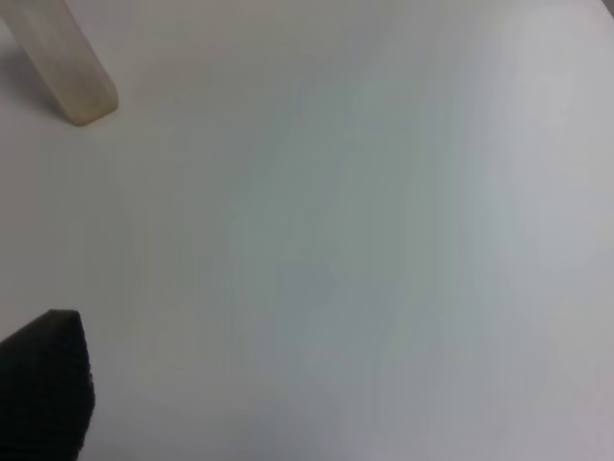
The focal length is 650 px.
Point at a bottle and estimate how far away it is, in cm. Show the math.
Location: (57, 47)
Opposite edges: (23, 48), (74, 20)
Apparent size = √((74 - 23)² + (48 - 20)²) = 58 px
True size ≈ 4.1 cm
Depth = focal length · true size / apparent size = 650 · 4.1 / 58 = 45.9 cm
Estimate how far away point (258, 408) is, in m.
0.368
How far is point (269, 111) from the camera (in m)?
0.520
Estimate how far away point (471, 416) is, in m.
0.354
